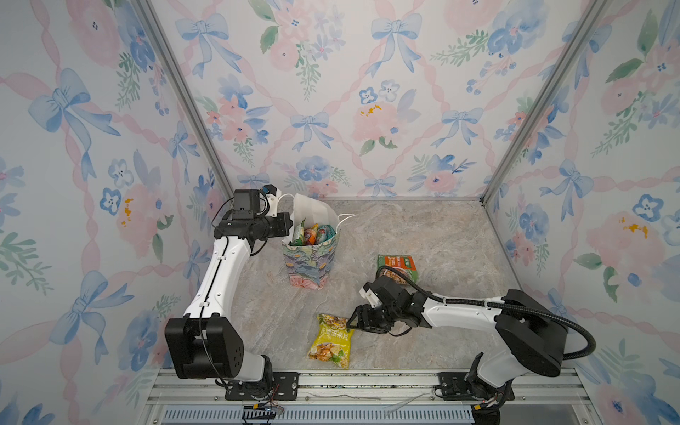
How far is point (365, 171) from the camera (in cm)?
116.0
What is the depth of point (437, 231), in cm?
112.6
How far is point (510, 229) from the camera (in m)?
1.092
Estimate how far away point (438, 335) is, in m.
0.849
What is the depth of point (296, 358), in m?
0.806
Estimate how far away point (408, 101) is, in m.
0.931
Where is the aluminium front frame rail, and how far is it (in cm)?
(326, 397), 74.2 cm
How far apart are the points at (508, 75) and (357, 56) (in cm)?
49.2
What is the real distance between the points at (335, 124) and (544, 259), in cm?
87.9
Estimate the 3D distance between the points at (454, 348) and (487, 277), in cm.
30.6
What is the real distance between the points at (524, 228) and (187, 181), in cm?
125.0
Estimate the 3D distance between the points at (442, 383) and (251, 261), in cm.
75.8
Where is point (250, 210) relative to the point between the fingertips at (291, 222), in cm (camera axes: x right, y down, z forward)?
-5.5, -2.5, -21.0
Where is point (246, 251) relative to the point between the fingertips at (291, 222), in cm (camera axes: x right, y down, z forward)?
-4.0, 6.5, -27.5
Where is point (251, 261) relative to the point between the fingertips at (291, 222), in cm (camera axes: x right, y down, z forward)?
-19.1, 14.9, 19.2
